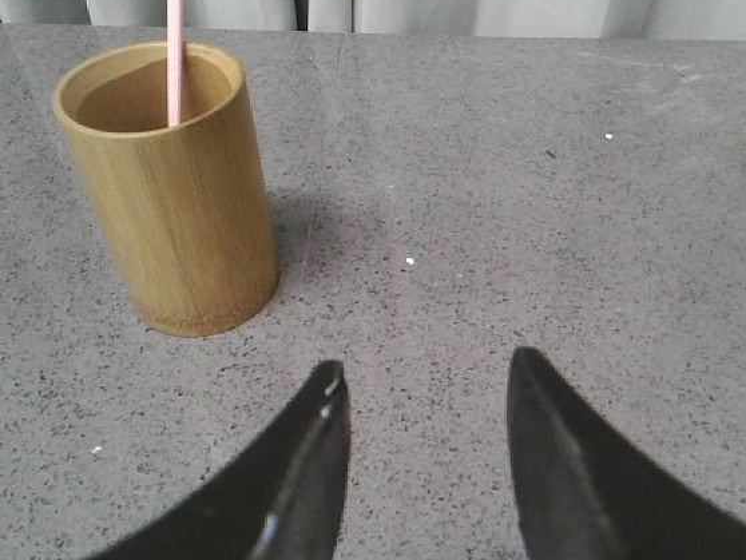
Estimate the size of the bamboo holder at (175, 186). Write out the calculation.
Actual size ≈ 14.6 cm
Edge pixels: (131, 46), (241, 321)
Apparent size = √((241 − 131)² + (321 − 46)²) = 296 px
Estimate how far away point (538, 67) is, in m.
0.581
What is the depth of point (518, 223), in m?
0.425
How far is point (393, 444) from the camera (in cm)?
30.6
